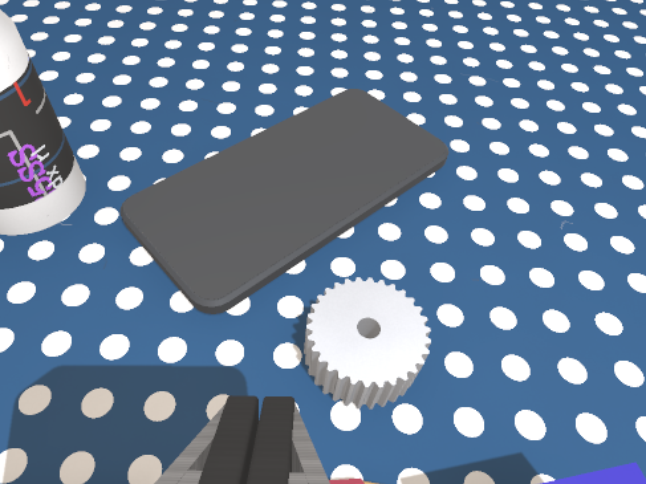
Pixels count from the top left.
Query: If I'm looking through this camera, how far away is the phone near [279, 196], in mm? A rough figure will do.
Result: 197 millimeters
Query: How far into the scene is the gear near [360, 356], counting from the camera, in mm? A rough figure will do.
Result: 141 millimeters
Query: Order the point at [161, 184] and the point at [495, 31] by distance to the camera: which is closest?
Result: the point at [161, 184]
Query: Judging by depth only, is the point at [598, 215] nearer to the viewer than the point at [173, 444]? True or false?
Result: false
